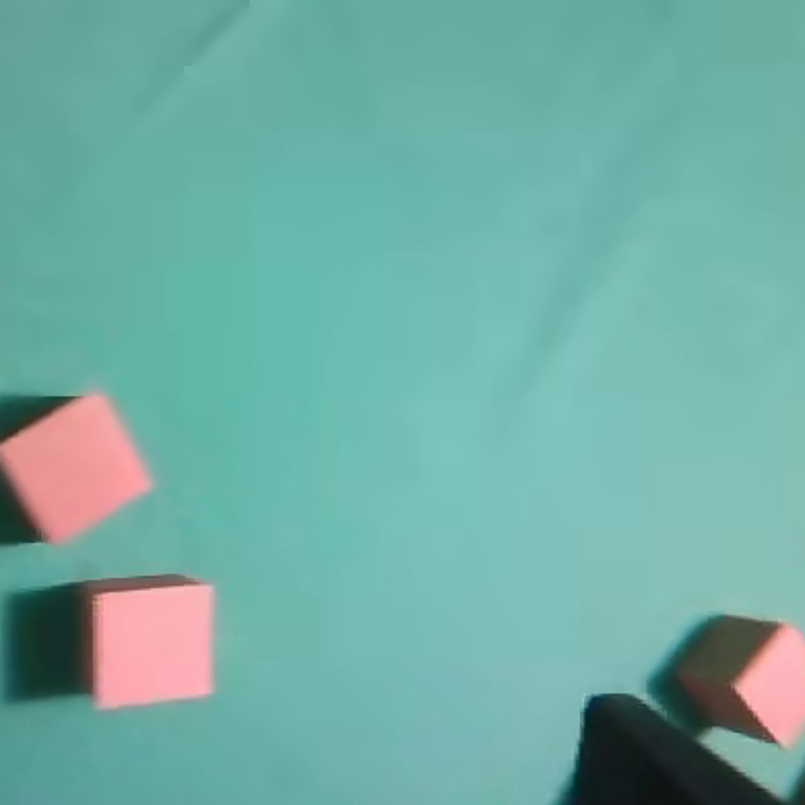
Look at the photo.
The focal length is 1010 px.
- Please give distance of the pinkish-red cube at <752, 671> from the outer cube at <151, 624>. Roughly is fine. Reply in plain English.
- roughly 20 cm
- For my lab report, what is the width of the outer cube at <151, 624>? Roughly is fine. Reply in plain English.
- Roughly 3 cm.
